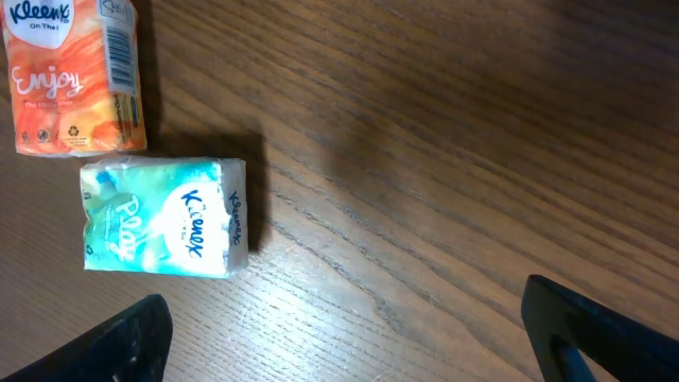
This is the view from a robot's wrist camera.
Across, is the green packet at column 166, row 206 bigger than 3 inches? no
Tell me how long the green packet at column 166, row 206 is, end to end. Use inches. Just the number. 2.8
Not the pixel distance, the real one: how far is the green packet at column 166, row 206 from the crinkled packet at column 69, row 36? Use inches. Just the number. 3.5
